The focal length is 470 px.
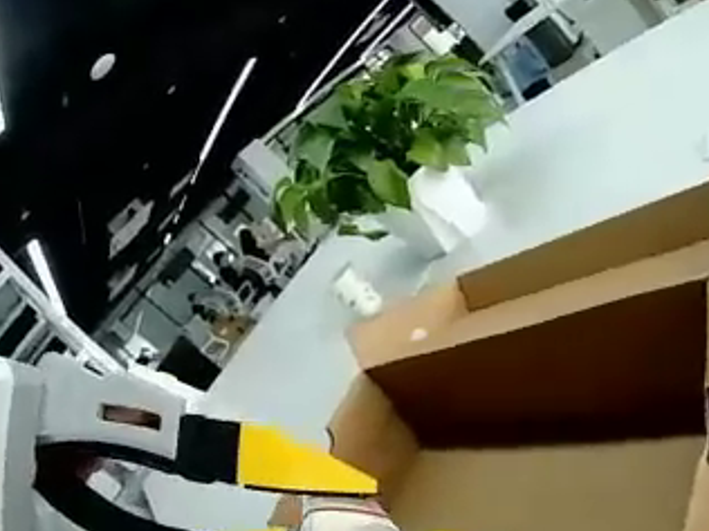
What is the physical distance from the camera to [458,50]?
537.8 cm

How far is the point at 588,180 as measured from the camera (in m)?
0.528

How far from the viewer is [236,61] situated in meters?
4.787

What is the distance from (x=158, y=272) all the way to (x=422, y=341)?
5.979 m

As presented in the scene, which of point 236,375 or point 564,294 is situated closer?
point 564,294

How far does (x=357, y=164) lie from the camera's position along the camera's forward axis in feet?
2.076

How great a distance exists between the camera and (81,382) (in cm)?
14.8

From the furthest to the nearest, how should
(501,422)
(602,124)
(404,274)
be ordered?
1. (404,274)
2. (602,124)
3. (501,422)

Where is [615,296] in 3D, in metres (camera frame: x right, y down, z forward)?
(0.128, 0.013, 0.207)

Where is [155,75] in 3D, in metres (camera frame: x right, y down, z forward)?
(-1.736, -1.720, 3.698)

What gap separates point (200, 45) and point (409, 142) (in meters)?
4.097

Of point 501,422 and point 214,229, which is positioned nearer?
point 501,422

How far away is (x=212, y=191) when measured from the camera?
19.385ft

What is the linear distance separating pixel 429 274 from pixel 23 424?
2.081 ft

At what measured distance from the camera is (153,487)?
1152 millimetres

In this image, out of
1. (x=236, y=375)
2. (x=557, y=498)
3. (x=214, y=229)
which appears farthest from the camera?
(x=214, y=229)

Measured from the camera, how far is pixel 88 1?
2.304m

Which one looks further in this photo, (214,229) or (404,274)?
(214,229)

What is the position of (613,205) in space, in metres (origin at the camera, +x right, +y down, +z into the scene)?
(0.271, -0.069, 0.444)

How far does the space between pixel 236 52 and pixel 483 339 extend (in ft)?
16.774

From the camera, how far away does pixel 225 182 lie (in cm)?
594.3

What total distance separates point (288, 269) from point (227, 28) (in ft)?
9.931

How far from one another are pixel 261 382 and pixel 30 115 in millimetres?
2878
